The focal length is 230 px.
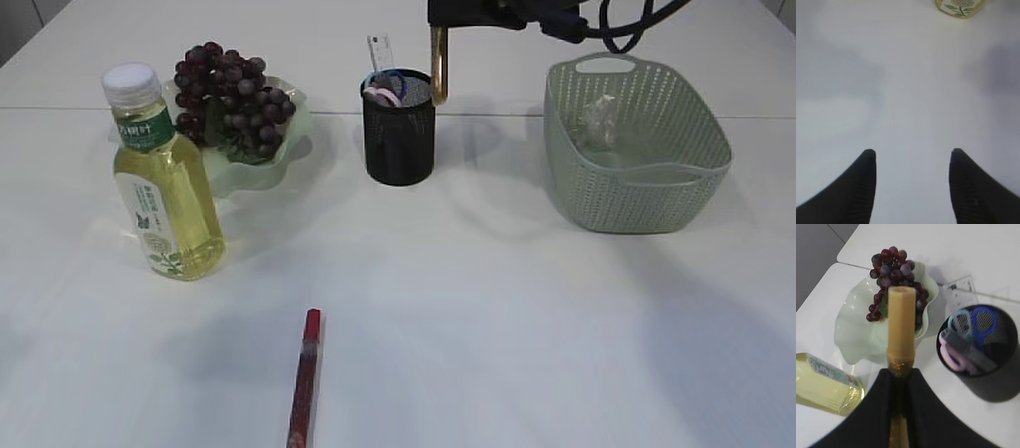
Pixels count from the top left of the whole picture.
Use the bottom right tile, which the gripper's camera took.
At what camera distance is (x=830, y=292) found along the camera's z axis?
646 mm

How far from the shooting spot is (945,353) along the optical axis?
0.798 ft

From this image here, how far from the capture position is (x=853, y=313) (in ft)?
1.60

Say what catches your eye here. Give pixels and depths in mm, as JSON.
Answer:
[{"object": "tube", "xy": [901, 327], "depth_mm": 94}, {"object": "holder", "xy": [992, 378], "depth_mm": 233}]

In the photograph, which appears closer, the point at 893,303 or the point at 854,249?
the point at 893,303

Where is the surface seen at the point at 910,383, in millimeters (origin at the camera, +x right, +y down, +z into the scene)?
(1, 21, 101)

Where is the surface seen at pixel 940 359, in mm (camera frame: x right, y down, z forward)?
(36, 25, 254)

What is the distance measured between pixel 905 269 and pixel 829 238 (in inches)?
32.27

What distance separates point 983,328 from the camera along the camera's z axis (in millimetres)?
267

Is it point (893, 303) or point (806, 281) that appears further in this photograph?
point (806, 281)

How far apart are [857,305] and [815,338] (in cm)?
16.8

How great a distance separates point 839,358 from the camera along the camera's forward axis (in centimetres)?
49.6

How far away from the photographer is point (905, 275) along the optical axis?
1.252ft

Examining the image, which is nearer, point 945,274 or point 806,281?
point 945,274

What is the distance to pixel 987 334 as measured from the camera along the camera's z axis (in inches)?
10.73

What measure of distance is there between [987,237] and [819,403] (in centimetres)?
41.8

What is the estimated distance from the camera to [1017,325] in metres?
0.34

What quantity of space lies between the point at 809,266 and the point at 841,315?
67.5cm
